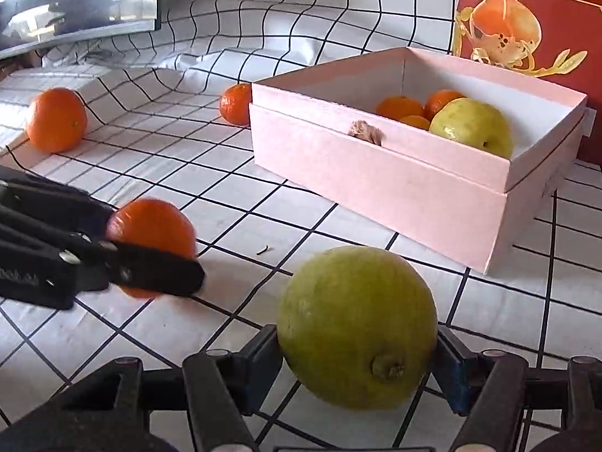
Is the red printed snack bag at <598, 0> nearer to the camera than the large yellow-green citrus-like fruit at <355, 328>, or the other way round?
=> the large yellow-green citrus-like fruit
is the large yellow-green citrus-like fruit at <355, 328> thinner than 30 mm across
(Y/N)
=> N
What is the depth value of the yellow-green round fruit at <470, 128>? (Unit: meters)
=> 0.267 m
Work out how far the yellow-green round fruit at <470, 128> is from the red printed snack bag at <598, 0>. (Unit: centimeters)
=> 18.0 cm
